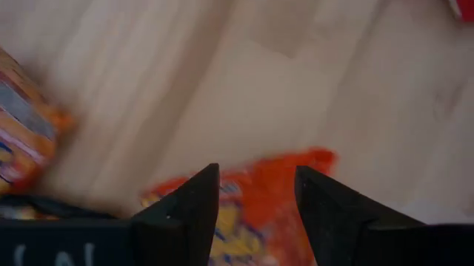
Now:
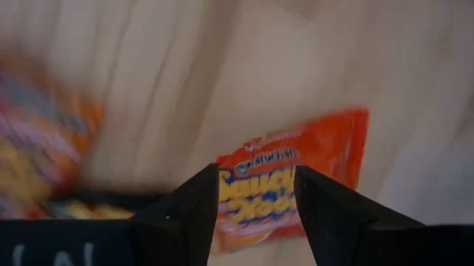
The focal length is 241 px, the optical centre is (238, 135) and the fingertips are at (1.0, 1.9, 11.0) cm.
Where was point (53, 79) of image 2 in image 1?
[48, 89]
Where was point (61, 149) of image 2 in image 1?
[27, 152]
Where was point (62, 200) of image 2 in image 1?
[14, 205]
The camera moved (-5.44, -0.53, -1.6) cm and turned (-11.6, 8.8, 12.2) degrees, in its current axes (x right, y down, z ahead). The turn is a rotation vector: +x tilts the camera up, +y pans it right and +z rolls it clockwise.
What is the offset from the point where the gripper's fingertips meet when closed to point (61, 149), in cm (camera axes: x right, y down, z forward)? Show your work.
In image 1: (27, 152)
Lens distortion: small
With the camera's turn undone = (27, 152) rotated by (11.6, -8.8, -12.2) degrees = (-40, 158)
Shift in x = -40 - 61 = -101 px
Pixels from centre = -40 - 238 = -278 px
Depth = (focal length × move right - pixels from centre × move ahead) / shift = (241 × (-5.44) - (-278) × (-1.6)) / (-101) = (-1311.04 - 444.8) / (-101) = -1755.84 / (-101) = 17.4 cm
Right of the camera ≈ -12.9 cm
Down from the camera ≈ 1.1 cm
Offset = (right, down, depth) - fingertips = (-12.9, 1.1, 17.4) - (1.0, 1.9, 11.0) = (-13.9, -0.8, 6.4) cm
Between the fingers? no
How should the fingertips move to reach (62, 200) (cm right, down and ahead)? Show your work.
In image 1: (14, 205)
Lens distortion: small
With the camera's turn undone = (14, 205) rotated by (11.6, -8.8, -12.2) degrees = (-30, 216)
Shift in x = -30 - 62 = -92 px
Pixels from centre = -30 - 238 = -268 px
Depth = (focal length × move right - pixels from centre × move ahead) / shift = (241 × (-5.44) - (-268) × (-1.6)) / (-92) = (-1311.04 - 428.8) / (-92) = -1739.84 / (-92) = 18.9 cm
Right of the camera ≈ -14.0 cm
Down from the camera ≈ 5.2 cm
Offset = (right, down, depth) - fingertips = (-14.0, 5.2, 18.9) - (1.0, 1.9, 11.0) = (-15.0, 3.3, 7.9) cm
Between the fingers? no
